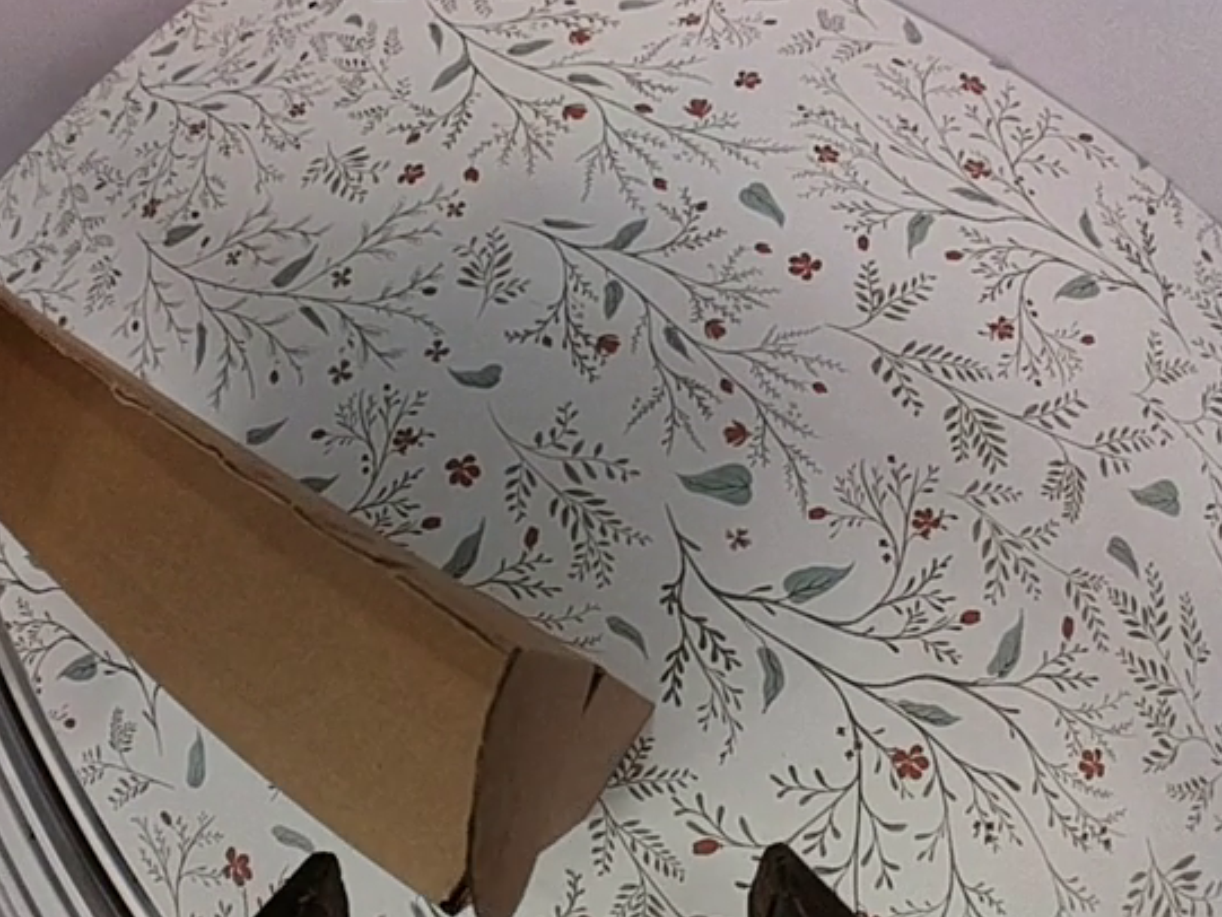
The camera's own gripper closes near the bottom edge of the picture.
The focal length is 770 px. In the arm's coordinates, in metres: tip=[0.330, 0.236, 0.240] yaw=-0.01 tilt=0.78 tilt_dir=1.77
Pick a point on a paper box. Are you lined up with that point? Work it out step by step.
Paper box: pixel (441, 732)
Where the gripper would land if lowered vertically: (655, 790)
Error right in the image ≈ -0.027 m
Error up in the image ≈ 0.023 m
Image right, in the arm's axes = (cos(yaw), sin(yaw)) = (cos(-0.01), sin(-0.01)) = (1.000, -0.010)
Image up, in the arm's axes = (-sin(yaw), cos(yaw)) = (0.010, 1.000)
Move = error right × image right + error up × image up = -0.027 × (1.000, -0.010) + 0.023 × (0.010, 1.000) = (-0.027, 0.023) m
Goal = tip + move = (0.330, 0.236) + (-0.027, 0.023) = (0.303, 0.259) m
Length of the move = √((-0.027)² + 0.023²) = 0.035 m
Lined up (within 0.02 m)? 0.035 ≥ 0.02, so no
